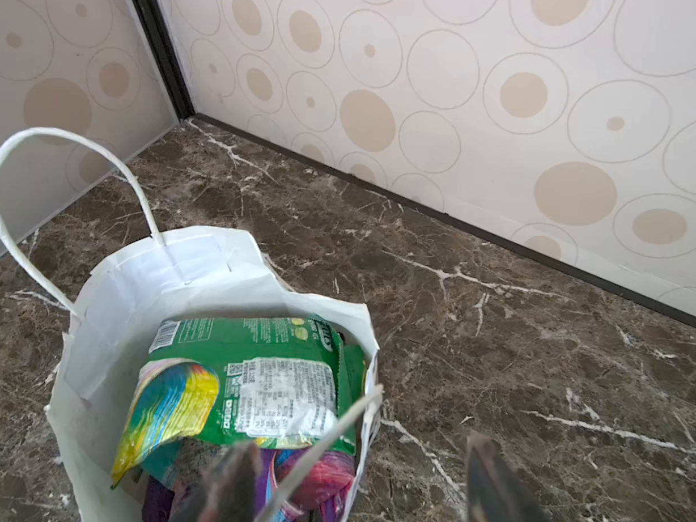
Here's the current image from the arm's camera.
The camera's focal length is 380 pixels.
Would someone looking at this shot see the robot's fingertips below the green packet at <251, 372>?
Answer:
Yes.
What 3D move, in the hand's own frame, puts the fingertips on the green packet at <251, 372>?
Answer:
6.8 cm left; 9.6 cm down; 12.7 cm forward.
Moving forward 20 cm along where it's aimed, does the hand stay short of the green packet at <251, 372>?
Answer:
No.
